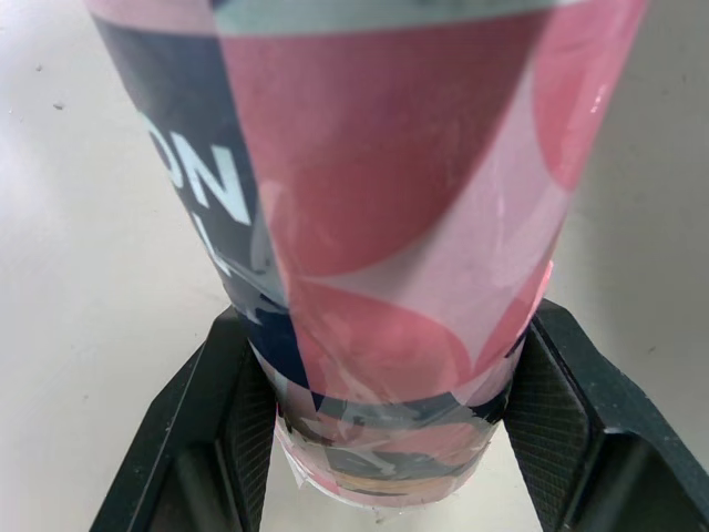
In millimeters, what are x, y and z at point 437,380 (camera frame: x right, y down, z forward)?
(11, 16, 59)

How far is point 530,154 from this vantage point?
51 millimetres

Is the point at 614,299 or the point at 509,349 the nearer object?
the point at 509,349

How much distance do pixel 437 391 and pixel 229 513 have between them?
3.6cm

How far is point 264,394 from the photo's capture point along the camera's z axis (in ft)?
0.239

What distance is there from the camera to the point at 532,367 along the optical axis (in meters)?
0.070

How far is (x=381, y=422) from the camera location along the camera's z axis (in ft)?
0.207

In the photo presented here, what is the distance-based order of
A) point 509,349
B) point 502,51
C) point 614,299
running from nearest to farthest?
point 502,51, point 509,349, point 614,299

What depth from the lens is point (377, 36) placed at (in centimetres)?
4.1

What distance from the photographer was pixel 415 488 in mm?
78

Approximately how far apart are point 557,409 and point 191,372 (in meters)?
0.055

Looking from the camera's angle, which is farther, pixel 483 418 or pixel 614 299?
pixel 614 299

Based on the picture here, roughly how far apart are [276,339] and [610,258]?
3.91 inches

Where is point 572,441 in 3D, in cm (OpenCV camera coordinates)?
(3.1, 2.5, 6.1)

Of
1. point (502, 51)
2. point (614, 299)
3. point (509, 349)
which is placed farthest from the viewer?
point (614, 299)

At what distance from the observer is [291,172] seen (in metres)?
0.049

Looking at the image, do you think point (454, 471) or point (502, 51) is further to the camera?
point (454, 471)

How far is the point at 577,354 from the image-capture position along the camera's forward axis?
66 millimetres

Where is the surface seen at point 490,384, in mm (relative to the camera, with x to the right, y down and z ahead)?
(20, 18, 66)

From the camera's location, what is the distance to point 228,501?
6.3cm
